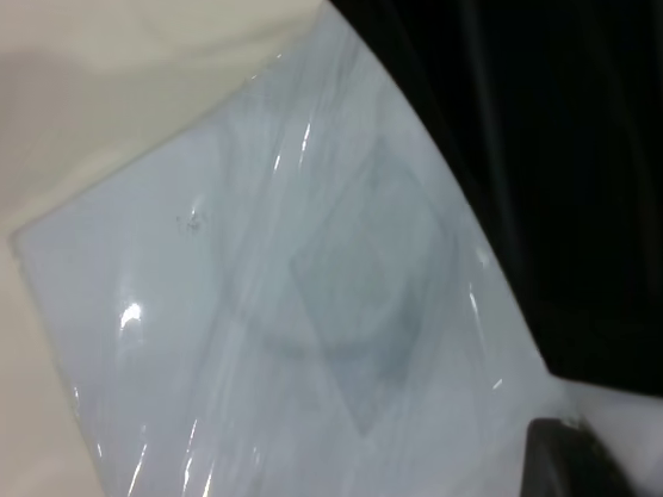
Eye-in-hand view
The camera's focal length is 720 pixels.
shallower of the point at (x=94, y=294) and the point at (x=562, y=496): point at (x=562, y=496)
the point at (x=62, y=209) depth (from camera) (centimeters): 36.2
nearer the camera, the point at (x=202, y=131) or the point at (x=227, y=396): point at (x=227, y=396)
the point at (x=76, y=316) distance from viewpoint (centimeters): 33.1
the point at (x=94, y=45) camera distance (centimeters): 40.8
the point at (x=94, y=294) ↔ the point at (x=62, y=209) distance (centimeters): 5.5
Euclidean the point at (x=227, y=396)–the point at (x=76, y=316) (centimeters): 8.5
